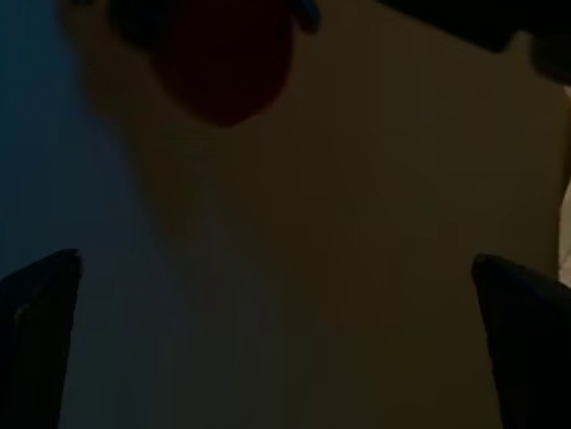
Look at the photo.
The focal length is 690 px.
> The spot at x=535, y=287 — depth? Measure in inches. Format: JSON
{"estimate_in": 3.8}
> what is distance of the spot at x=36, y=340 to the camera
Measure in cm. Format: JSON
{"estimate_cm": 8.6}
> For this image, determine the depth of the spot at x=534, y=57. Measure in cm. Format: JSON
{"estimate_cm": 13.5}
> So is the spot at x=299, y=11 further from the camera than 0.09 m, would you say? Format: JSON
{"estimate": true}
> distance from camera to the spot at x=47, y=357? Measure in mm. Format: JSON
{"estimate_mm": 90}
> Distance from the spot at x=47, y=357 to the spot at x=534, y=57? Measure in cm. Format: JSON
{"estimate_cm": 10.4}
